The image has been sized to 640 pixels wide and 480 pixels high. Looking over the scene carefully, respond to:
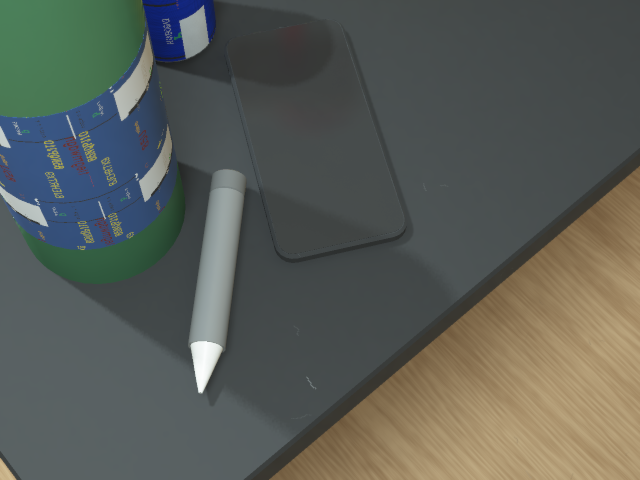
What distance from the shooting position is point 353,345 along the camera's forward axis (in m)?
0.526

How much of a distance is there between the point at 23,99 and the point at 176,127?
7.72 inches

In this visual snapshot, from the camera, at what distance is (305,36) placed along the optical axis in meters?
0.605

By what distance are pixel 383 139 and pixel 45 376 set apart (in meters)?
0.223

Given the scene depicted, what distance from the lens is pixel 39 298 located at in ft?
1.760

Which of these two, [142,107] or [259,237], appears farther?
[259,237]

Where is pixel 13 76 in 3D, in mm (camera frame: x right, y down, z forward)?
(-112, -60, 379)

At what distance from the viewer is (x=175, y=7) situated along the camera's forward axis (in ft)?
1.838

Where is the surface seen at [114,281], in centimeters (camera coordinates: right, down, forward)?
(-10.7, 2.2, 54.0)

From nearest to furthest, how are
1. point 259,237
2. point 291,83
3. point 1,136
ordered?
point 1,136 < point 259,237 < point 291,83

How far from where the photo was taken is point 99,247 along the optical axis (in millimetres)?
505

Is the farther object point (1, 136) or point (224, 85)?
point (224, 85)

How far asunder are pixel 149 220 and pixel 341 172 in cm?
11.3

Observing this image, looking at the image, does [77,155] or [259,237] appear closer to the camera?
[77,155]

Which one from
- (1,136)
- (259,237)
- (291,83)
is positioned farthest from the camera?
(291,83)

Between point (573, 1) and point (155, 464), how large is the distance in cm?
36.9

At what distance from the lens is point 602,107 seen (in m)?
0.594

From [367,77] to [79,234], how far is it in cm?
20.3

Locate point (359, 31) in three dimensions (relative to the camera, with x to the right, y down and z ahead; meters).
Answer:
(0.024, -0.124, 0.618)

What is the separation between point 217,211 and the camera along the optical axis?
54.0cm

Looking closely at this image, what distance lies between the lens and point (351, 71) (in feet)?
1.949

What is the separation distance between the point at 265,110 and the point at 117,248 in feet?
0.411

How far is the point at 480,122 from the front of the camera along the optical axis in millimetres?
589
